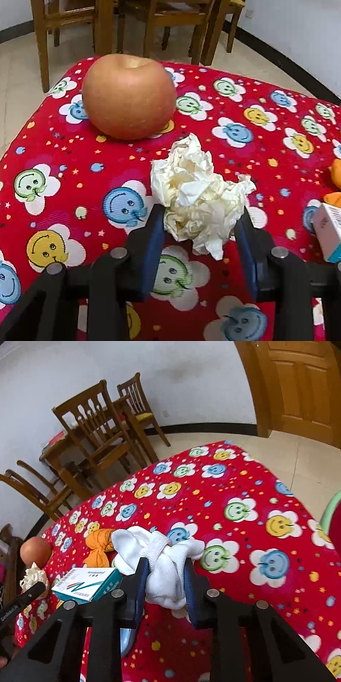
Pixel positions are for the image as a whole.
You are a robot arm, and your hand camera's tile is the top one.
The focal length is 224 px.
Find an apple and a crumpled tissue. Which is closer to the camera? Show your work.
Apple: at (129, 96), depth ≈ 14.2 cm
Crumpled tissue: at (198, 193), depth ≈ 10.0 cm
Compare the depths: 10.0 < 14.2
Closer to the camera: crumpled tissue
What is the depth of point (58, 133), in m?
0.158
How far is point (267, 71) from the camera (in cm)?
162.5
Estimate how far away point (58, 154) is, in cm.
14.6
